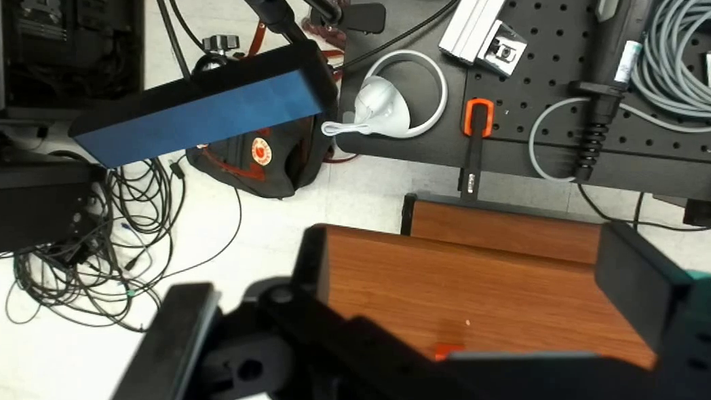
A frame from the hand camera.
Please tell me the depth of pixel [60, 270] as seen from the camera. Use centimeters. around 163.7 cm
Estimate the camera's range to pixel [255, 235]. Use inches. around 58.5 in
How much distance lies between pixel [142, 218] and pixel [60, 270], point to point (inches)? around 13.0 in
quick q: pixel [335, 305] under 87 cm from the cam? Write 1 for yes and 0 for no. 1
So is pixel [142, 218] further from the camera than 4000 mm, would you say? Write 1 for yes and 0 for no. 0
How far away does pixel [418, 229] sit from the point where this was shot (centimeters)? around 93.3 cm
